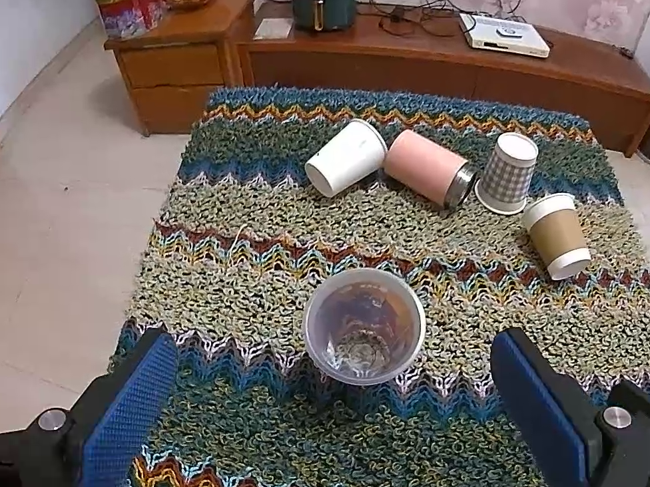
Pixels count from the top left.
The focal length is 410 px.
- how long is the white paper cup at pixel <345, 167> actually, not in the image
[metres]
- It's 0.102 m long.
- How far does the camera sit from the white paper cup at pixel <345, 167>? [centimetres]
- 48.2 cm.
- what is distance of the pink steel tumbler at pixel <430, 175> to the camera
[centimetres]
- It's roughly 47.2 cm from the lens.
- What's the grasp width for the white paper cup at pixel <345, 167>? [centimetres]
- Around 6.3 cm across.
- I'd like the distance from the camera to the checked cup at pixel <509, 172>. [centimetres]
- 45.4 cm from the camera.
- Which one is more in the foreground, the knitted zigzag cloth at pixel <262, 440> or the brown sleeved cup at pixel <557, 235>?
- The knitted zigzag cloth is closer to the camera.
